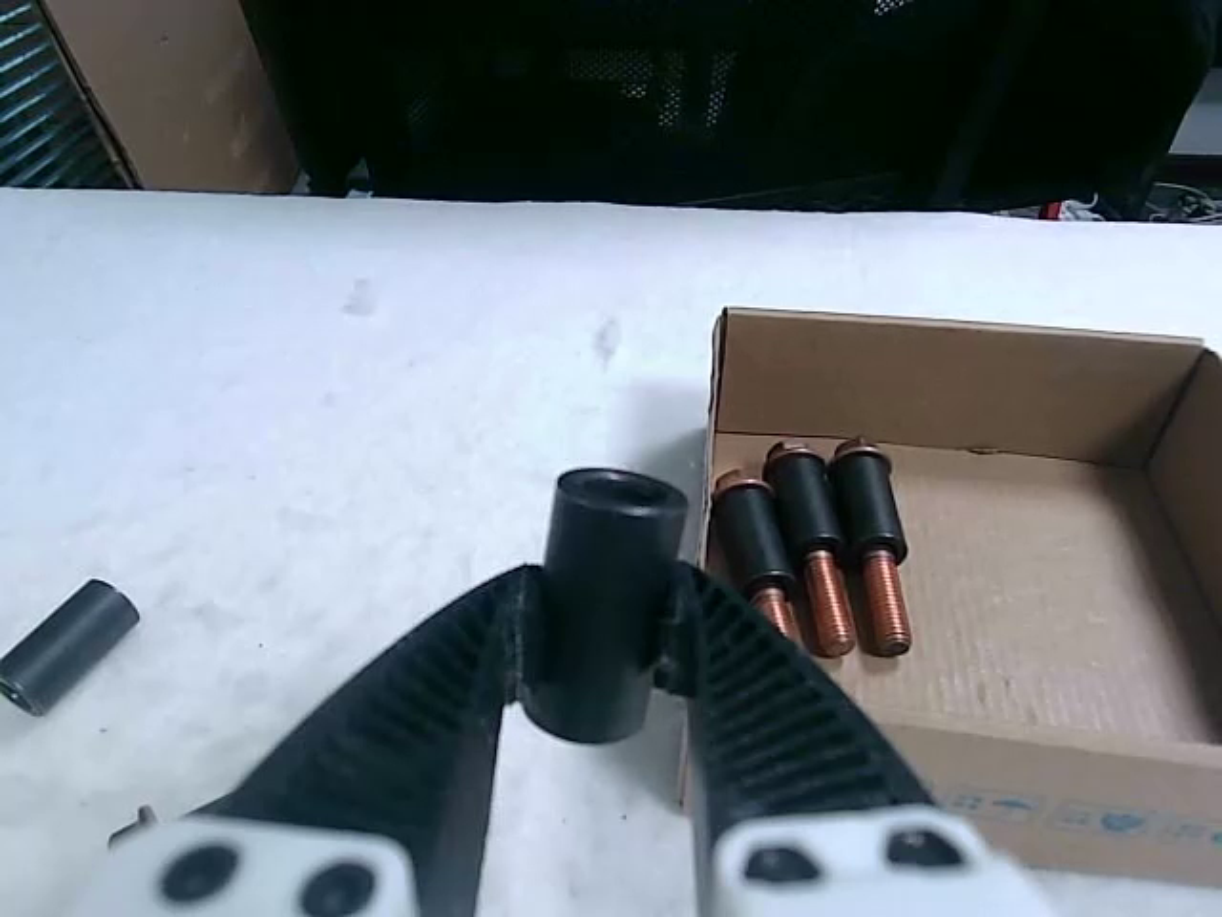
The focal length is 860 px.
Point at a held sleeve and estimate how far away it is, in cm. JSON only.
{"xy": [611, 520], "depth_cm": 12.4}
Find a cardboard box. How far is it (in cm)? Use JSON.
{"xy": [957, 383], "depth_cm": 27.8}
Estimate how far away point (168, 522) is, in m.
0.272
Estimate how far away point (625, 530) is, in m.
0.125
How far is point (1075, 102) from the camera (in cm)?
53.9
